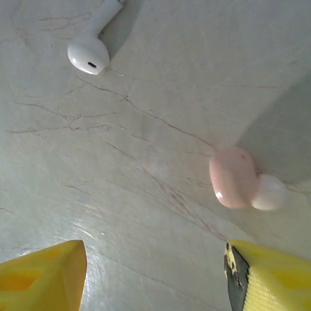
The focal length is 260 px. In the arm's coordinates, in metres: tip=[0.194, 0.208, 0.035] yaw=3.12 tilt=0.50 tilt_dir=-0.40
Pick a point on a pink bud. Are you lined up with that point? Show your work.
Pink bud: at (233, 177)
Where the gripper would land: (179, 221)
Error right in the picture ≈ 0.021 m
Error up in the picture ≈ 0.025 m
Picture right, in the arm's axes = (cos(yaw), sin(yaw)) = (cos(3.12), sin(3.12)) = (-1.000, 0.022)
Picture up, in the arm's axes = (-sin(yaw), cos(yaw)) = (-0.022, -1.000)
Move = error right × picture right + error up × picture up = 0.021 × (-1.000, 0.022) + 0.025 × (-0.022, -1.000) = (-0.022, -0.025) m
New position = tip + move = (0.194, 0.208) + (-0.022, -0.025) = (0.172, 0.183) m
Length of the move = √((-0.022)² + (-0.025)²) = 0.033 m
Lined up (within 0.02 m)? 0.033 ≥ 0.02, so no
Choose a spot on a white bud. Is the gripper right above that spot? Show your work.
White bud: at (90, 51)
Where the gripper would land: (179, 221)
Error right in the picture ≈ -0.035 m
Error up in the picture ≈ 0.071 m
Picture right, in the arm's axes = (cos(yaw), sin(yaw)) = (cos(3.12), sin(3.12)) = (-1.000, 0.022)
Picture up, in the arm's axes = (-sin(yaw), cos(yaw)) = (-0.022, -1.000)
Move = error right × picture right + error up × picture up = -0.035 × (-1.000, 0.022) + 0.071 × (-0.022, -1.000) = (0.033, -0.072) m
New position = tip + move = (0.194, 0.208) + (0.033, -0.072) = (0.227, 0.136) m
Length of the move = √(0.033² + (-0.072)²) = 0.079 m
Lined up (within 0.02 m)? 0.079 ≥ 0.02, so no
